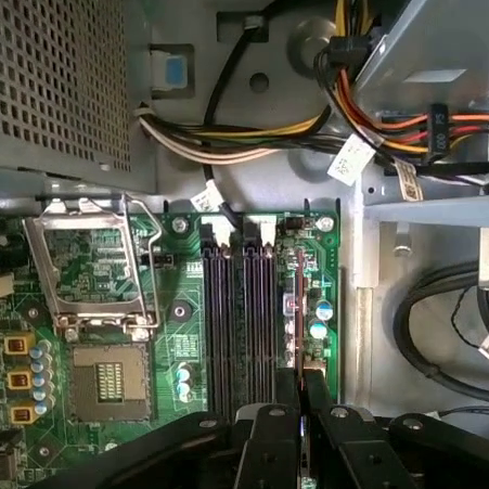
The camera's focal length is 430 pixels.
### From the camera's view, is the claim 'the ram is not left of the open processor socket' mistaken?
no

### If you packed items into a bag while scanning the picture left to right, would the ram go in after the open processor socket?
yes

